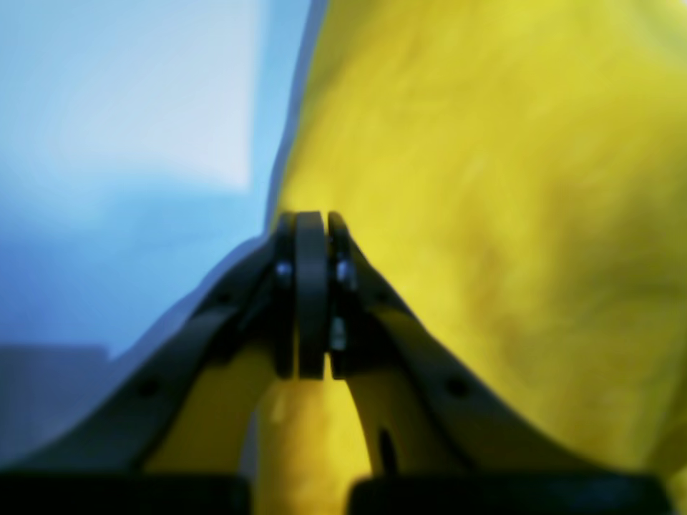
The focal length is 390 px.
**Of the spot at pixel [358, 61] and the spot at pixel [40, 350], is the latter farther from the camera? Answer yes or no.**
No

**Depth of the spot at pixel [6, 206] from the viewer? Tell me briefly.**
It's 10.4 centimetres away.

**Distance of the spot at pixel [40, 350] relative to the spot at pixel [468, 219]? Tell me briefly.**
Straight line: 14.4 centimetres.

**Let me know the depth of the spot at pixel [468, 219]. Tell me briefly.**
The depth is 14.5 centimetres.

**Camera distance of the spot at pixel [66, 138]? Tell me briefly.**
Estimated at 10.9 centimetres.

